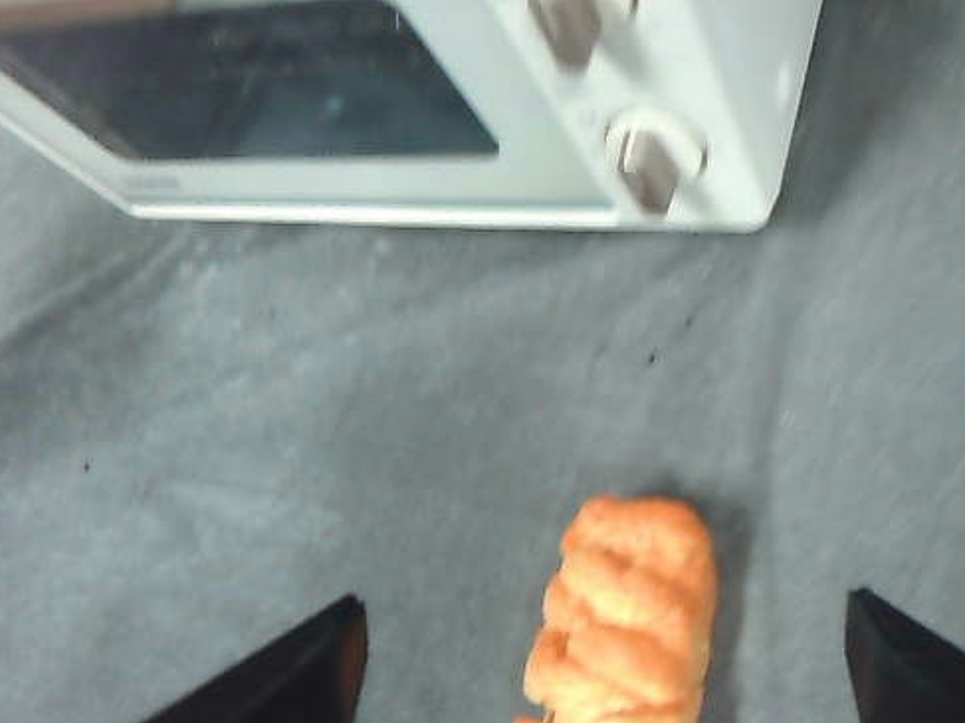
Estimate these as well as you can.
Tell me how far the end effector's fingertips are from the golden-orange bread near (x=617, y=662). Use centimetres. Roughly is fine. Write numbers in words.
seventeen centimetres
